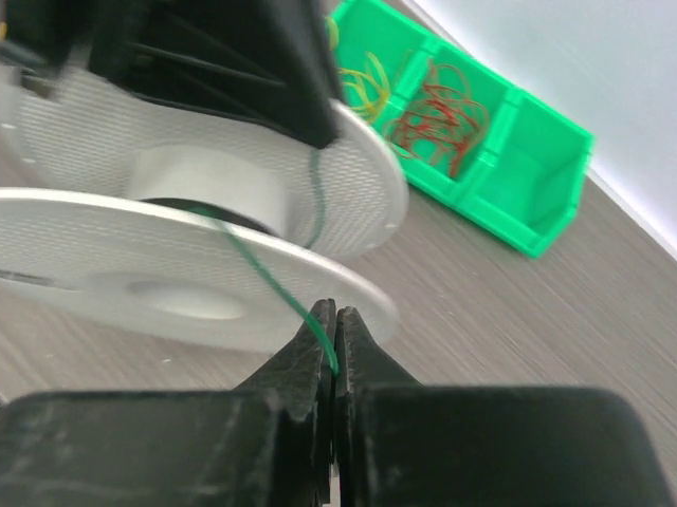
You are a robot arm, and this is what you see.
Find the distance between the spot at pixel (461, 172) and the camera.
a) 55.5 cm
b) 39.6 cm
a
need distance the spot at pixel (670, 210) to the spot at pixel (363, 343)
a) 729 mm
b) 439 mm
a
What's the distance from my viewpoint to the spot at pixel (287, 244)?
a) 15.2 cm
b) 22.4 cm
a
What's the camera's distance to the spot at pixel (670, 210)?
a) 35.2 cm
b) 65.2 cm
b
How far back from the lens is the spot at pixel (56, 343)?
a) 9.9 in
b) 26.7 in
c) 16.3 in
c
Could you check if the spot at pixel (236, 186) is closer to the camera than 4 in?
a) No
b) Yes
a
